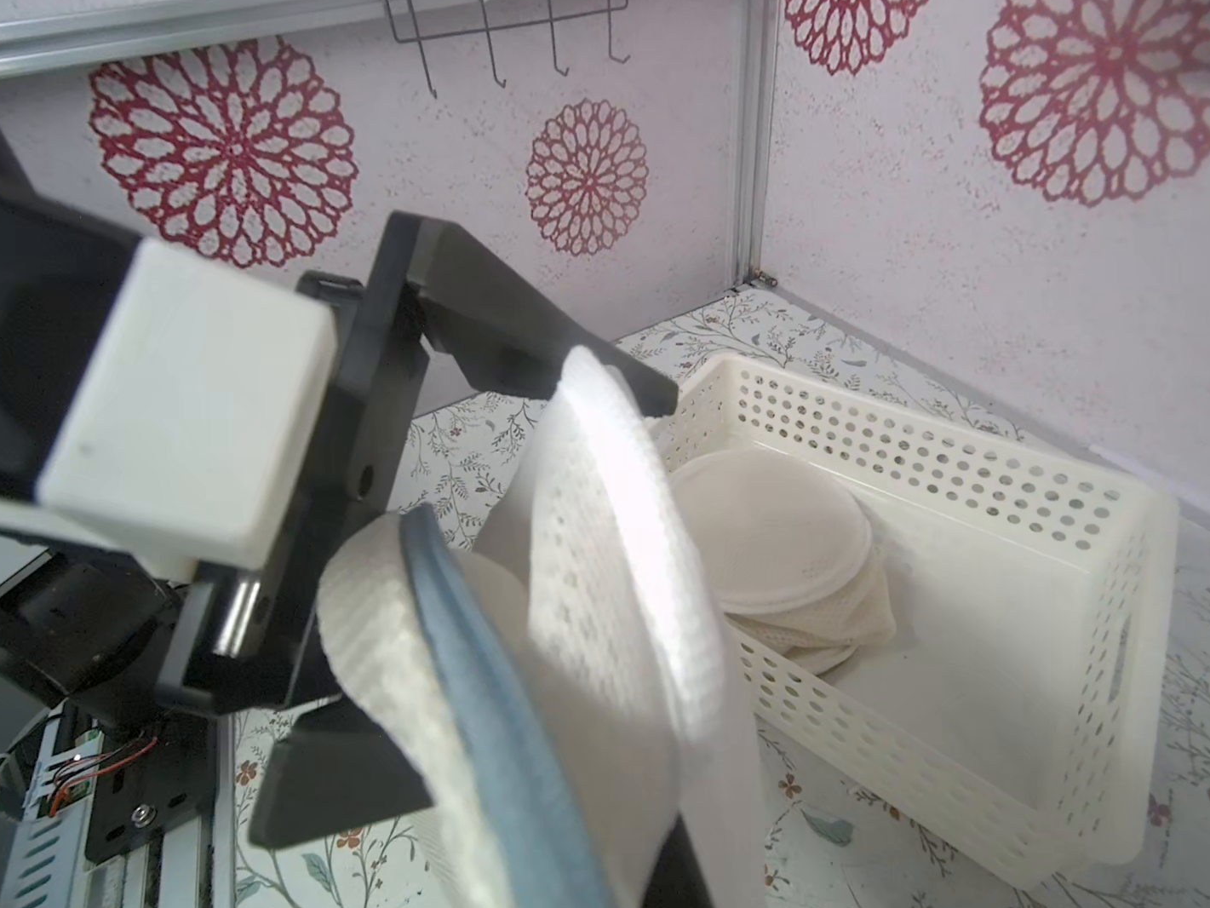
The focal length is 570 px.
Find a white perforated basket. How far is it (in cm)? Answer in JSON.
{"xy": [992, 720], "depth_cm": 35.9}
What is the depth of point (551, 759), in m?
0.07
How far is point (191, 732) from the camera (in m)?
0.40
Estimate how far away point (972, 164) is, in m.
0.56
